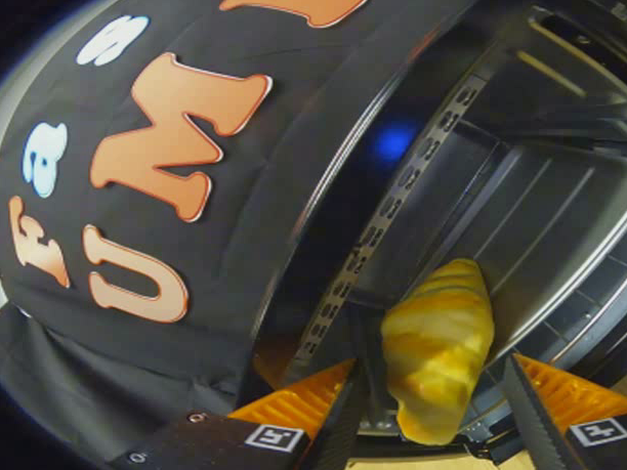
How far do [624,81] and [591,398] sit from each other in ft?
0.477

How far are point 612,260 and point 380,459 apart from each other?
0.208 metres

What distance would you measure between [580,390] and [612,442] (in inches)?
1.64

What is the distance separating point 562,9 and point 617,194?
0.120 meters

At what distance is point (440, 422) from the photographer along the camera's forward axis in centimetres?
13.4

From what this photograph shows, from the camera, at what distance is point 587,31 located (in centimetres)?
6.9

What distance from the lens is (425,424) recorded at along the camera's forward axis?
0.445 ft

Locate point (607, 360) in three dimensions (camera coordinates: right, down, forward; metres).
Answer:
(0.154, 0.082, 0.119)

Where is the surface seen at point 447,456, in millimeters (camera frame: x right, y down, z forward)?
(80, 188, 181)

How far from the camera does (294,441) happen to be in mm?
71

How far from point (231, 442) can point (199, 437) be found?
0.035 feet

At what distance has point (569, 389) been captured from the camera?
7.5cm

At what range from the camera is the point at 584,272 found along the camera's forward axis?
0.132 m

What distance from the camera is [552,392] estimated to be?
0.255 ft

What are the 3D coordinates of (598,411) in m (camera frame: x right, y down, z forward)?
(0.076, 0.061, 0.057)

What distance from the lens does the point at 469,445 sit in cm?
17.9

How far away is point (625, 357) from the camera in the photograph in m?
0.110
